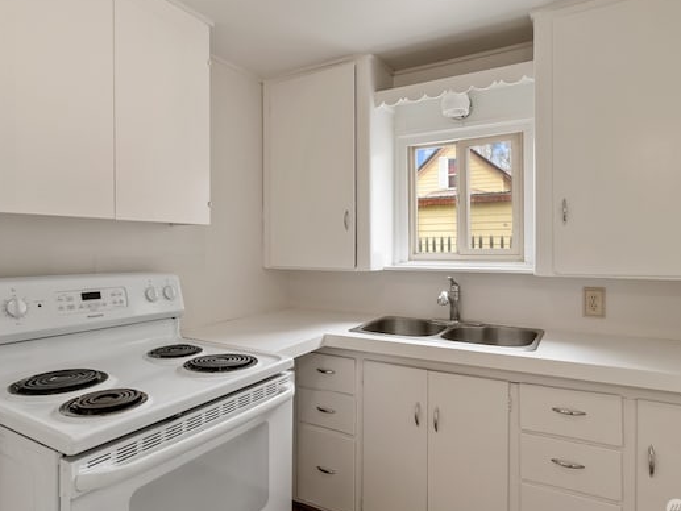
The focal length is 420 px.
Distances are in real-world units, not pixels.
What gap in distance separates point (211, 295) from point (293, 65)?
4.26 feet

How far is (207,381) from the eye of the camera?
48.0 inches

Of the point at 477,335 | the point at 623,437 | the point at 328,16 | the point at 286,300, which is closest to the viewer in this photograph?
the point at 623,437

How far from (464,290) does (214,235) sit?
1.33 meters

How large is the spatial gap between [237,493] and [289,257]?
1314 millimetres

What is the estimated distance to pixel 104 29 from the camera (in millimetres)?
1398

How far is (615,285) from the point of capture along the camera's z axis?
1836 mm

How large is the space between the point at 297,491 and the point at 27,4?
2137mm

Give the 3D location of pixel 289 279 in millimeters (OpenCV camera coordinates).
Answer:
(-329, 155, 2713)

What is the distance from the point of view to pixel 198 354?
1.52 m

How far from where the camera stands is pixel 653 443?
1.34 metres

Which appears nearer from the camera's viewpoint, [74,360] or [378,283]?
[74,360]

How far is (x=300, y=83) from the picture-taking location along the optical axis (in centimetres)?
230

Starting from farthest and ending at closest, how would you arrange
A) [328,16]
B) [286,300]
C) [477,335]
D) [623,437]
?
[286,300]
[477,335]
[328,16]
[623,437]

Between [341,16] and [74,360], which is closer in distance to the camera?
[74,360]

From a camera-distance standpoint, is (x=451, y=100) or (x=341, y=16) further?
(x=451, y=100)

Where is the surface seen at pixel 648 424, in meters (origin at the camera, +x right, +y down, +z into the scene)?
(0.99, 0.54, 1.35)

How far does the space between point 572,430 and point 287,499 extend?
1.01 metres

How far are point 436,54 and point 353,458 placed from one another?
1991 mm

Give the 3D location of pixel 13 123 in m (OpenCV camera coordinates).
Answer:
(-0.91, -0.37, 1.18)

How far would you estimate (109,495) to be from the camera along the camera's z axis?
920 mm

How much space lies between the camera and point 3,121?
1.16 metres

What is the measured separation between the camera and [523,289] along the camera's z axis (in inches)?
80.3
